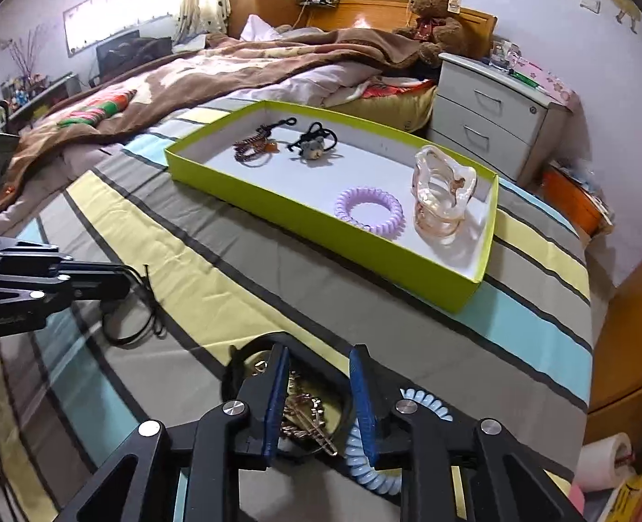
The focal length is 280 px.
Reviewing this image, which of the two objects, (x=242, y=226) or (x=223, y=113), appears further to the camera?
(x=223, y=113)

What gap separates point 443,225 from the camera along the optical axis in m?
0.18

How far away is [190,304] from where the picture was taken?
159 millimetres

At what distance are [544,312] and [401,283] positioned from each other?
12.1cm

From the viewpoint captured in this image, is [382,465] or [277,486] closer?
[382,465]

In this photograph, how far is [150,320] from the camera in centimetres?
15.0

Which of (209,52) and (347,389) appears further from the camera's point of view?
(209,52)

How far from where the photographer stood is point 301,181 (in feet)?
0.77

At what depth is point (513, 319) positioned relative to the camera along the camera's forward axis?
157 millimetres

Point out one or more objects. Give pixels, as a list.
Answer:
- blue coil tie (360, 469)
- lilac coil tie (369, 211)

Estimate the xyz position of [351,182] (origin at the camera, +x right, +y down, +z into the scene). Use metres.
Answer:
(0.026, -0.069, 0.238)

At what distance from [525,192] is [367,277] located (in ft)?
0.82

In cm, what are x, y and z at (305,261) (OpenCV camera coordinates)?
(-1.0, 0.0, 18.3)

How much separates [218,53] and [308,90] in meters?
1.10

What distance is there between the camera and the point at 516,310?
6.34 inches

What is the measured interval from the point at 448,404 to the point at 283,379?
0.306 feet

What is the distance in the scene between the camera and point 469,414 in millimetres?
119

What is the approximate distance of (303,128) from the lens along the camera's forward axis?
0.991 ft
